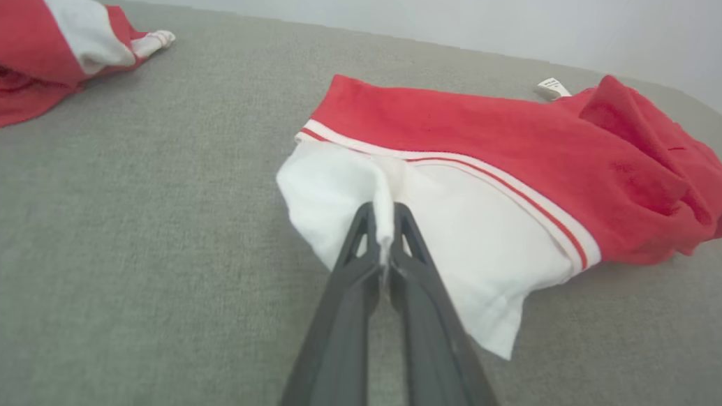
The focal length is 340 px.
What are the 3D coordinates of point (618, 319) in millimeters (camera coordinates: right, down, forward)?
(147, 67, 183)

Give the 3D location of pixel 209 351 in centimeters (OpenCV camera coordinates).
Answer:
(-6.1, 6.0, 13.5)

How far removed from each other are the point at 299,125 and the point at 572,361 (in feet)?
0.69

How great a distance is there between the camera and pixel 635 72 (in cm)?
70.5

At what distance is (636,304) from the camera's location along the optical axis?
0.633 feet

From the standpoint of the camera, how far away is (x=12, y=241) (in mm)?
145

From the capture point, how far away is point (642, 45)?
66.7 cm

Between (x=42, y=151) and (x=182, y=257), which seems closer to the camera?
(x=182, y=257)

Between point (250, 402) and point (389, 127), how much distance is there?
0.480 feet

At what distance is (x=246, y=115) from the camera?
0.739 feet

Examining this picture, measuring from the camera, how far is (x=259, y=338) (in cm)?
14.2

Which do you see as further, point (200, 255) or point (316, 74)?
point (316, 74)

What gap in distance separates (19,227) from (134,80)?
12.5 centimetres

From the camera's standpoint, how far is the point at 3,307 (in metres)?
0.13

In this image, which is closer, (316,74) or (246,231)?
(246,231)

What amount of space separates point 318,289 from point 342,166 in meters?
0.07

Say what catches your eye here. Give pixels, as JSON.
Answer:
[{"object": "garment", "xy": [483, 125]}]

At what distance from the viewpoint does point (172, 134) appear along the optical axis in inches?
7.93
